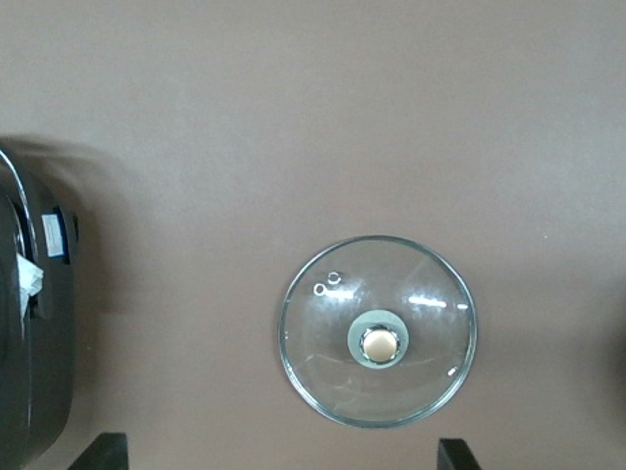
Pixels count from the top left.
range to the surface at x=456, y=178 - 63 cm
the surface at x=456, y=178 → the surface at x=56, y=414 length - 53 cm
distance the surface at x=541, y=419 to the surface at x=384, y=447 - 20 cm
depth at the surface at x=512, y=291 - 63 cm
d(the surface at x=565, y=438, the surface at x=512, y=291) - 20 cm
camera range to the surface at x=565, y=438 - 64 cm
